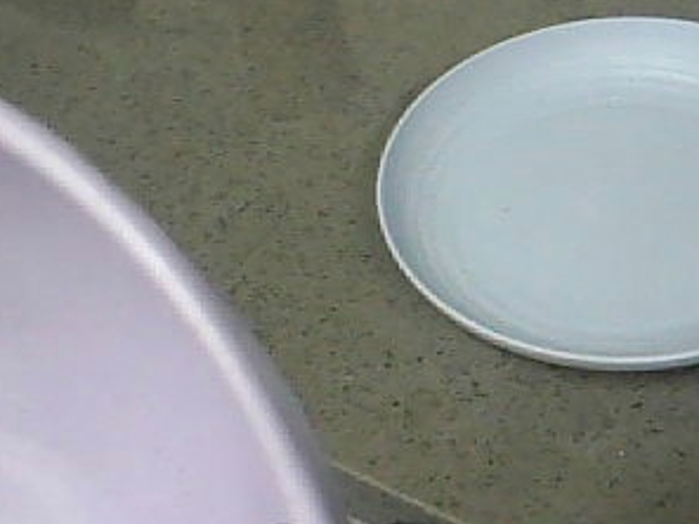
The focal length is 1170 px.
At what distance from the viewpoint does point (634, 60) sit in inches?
23.28

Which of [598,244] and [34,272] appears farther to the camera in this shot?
[598,244]

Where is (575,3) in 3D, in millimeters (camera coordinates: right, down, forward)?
(125, -143, 658)

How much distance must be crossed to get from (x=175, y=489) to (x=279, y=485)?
0.042 meters

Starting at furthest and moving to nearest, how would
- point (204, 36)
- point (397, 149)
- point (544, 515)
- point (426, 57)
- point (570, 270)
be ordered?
point (204, 36)
point (426, 57)
point (397, 149)
point (570, 270)
point (544, 515)

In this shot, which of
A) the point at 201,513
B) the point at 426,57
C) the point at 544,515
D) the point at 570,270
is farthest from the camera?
the point at 426,57

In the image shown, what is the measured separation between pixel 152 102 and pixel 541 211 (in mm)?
237

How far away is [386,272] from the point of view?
1.778ft

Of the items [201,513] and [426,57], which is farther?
[426,57]

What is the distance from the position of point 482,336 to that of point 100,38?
345 millimetres

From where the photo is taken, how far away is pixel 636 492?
446 millimetres

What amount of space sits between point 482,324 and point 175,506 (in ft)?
1.162

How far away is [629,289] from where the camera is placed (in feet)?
1.656

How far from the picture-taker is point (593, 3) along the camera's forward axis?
65.5 centimetres

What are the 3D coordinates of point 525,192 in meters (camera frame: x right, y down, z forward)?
(0.083, -0.033, 0.553)

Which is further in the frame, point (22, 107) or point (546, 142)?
point (22, 107)

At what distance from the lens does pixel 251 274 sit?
55.5 cm

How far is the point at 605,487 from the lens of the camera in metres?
0.449

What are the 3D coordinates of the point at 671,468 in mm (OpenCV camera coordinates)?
(125, 80, 450)

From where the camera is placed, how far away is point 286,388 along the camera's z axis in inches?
4.39

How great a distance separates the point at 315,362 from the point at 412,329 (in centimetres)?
4.5

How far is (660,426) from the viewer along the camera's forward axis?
1.521 feet

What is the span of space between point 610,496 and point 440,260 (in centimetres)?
13.4
